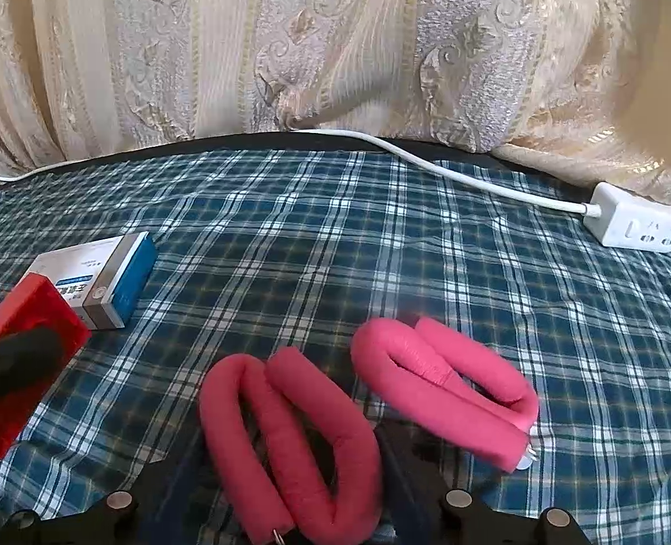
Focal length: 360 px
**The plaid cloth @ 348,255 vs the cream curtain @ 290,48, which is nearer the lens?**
the plaid cloth

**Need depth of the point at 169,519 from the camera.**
63 millimeters

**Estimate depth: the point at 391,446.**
94 millimeters

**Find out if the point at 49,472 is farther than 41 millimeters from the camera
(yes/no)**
yes

